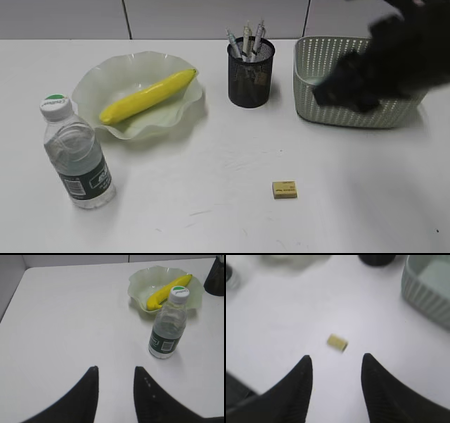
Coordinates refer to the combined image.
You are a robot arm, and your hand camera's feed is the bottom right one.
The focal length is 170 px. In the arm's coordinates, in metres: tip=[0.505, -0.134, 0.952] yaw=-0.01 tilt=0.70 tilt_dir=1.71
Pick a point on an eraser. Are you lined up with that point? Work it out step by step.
Eraser: pixel (337, 342)
Where the gripper would land if lowered vertically: (348, 374)
Offset right in the image ≈ -0.018 m
Offset up in the image ≈ 0.054 m
Image right, in the arm's axes = (cos(yaw), sin(yaw)) = (cos(-0.01), sin(-0.01)) = (1.000, -0.010)
Image up, in the arm's axes = (-sin(yaw), cos(yaw)) = (0.010, 1.000)
Move = offset right × image right + offset up × image up = -0.018 × (1.000, -0.010) + 0.054 × (0.010, 1.000) = (-0.017, 0.054) m
New position = tip + move = (0.505, -0.134) + (-0.017, 0.054) = (0.488, -0.080) m
Distance to move = √((-0.017)² + 0.054²) = 0.057 m
Lined up (within 0.02 m)? 0.057 ≥ 0.02, so no
